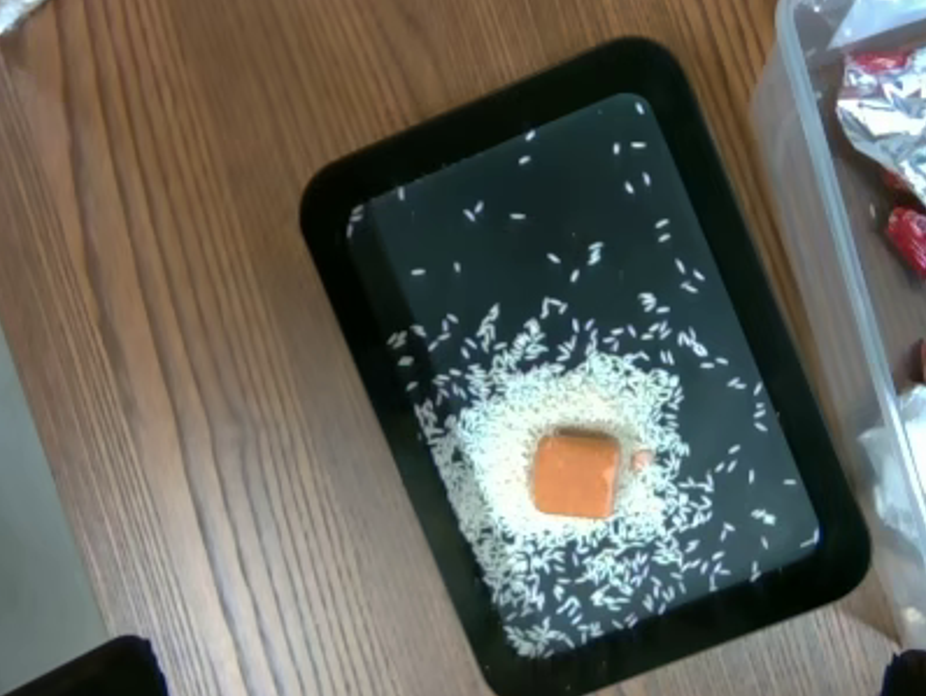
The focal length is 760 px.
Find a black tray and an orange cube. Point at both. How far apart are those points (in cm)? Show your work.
Black tray: at (631, 70), depth ≈ 36.6 cm
Orange cube: at (575, 466), depth ≈ 35.5 cm
Offset in the image plane ≈ 19.3 cm
Depth offset = 36.6 - 35.5 = 1.1 cm
Distance = √(offset in the image plane² + depth offset²) = √(19.3² + 1.1²) = 19.3 cm
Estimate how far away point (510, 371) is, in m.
0.38
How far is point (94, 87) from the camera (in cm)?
39.2
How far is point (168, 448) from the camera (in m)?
0.40
